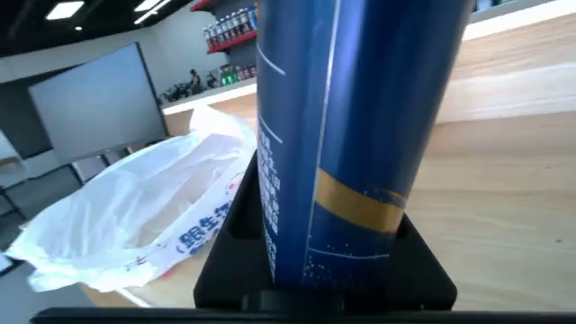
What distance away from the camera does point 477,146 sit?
1.329ft

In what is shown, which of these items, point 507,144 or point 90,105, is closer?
point 507,144

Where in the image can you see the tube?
(360, 135)

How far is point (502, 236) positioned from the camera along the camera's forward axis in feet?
0.862

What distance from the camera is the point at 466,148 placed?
1.347 ft

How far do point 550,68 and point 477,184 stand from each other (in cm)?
20.2

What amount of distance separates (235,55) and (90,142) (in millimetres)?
1854

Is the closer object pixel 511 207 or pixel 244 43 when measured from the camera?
pixel 511 207

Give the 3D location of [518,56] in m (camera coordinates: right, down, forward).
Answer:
(0.311, -0.145, 0.393)

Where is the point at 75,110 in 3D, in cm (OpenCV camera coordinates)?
(-66.8, -16.7, 91.6)

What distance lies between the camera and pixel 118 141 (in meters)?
0.870

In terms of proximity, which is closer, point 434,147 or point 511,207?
point 511,207

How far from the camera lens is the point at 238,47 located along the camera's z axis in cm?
249.1

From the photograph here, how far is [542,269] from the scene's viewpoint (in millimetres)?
224

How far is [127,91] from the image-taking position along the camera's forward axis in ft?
2.600

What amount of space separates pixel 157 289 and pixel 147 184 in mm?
197

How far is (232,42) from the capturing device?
2.314m

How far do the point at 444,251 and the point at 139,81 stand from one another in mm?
786
